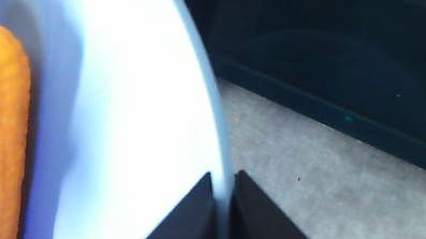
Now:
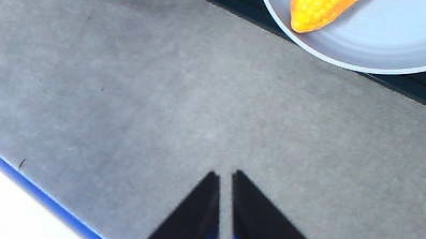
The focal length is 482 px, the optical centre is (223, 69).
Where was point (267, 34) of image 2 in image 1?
[273, 108]
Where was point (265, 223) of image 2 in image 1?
on the gripper
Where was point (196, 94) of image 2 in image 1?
hidden
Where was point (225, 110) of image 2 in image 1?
hidden
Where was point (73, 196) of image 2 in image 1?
out of view
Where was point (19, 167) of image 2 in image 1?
out of view
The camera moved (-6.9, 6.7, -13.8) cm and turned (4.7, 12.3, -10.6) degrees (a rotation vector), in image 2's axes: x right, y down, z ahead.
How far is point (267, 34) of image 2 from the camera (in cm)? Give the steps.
In image 1: (273, 108)
Lens distortion: small
Corrected for the turn = (273, 108) rotated by (-4.7, -12.3, 10.6) degrees = (158, 147)
Shift in y = 147 - 34 = 113 px
Pixels from centre = 147 - 69 = 78 px
Depth = (focal length · move down - pixels from centre · move ahead) / shift = (482 · 6.7 - 78 · (-13.8)) / 113 = (3229.4 - (-1076.4)) / 113 = 4305.8 / 113 = 38.1 cm
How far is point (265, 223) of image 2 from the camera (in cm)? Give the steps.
In image 1: it moves with the camera, so can't triangulate
Depth ≈ 9.1 cm
